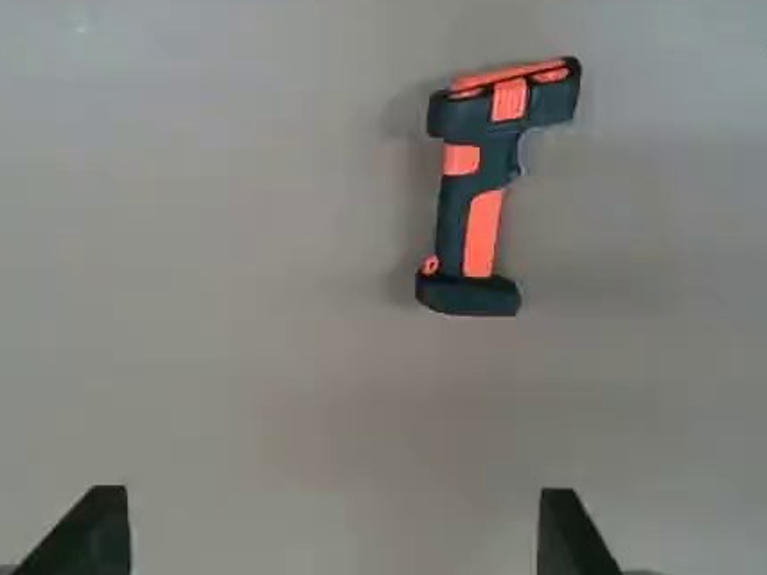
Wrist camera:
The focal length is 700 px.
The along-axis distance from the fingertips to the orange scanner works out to 34.7 centimeters.
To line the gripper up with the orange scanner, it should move 8.4 centimeters right and 6.9 centimeters up.
